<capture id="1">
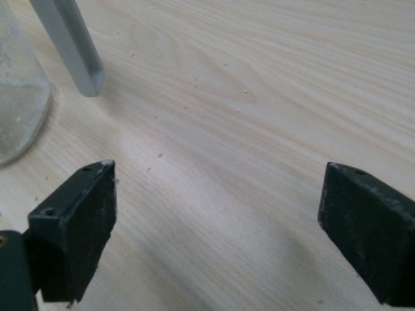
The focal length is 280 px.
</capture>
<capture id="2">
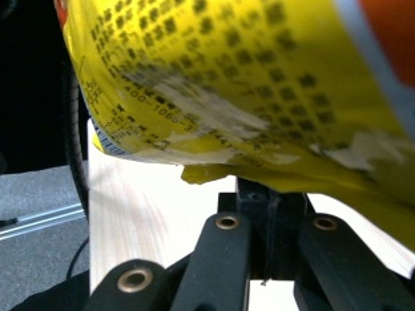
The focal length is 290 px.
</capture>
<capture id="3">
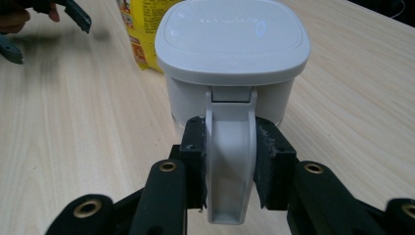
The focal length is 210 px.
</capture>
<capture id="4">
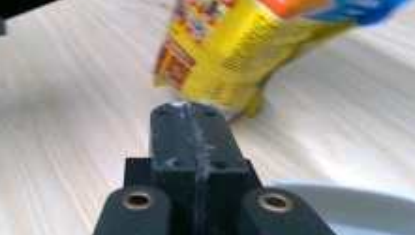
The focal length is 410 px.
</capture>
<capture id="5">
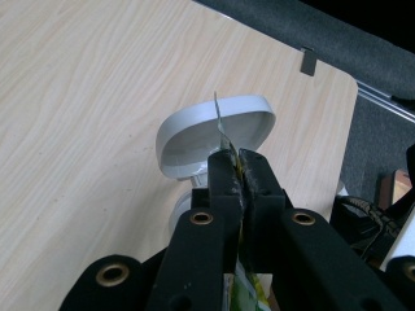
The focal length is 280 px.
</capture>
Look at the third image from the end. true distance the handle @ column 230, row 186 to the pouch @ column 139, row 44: 20.6 centimetres
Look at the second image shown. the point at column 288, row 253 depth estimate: 7.9 centimetres
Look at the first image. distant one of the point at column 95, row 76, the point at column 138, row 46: the point at column 138, row 46
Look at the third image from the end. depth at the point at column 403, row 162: 18.4 centimetres
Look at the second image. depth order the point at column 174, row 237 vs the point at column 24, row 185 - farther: the point at column 24, row 185
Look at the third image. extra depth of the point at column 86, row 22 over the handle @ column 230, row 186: 20.8 centimetres
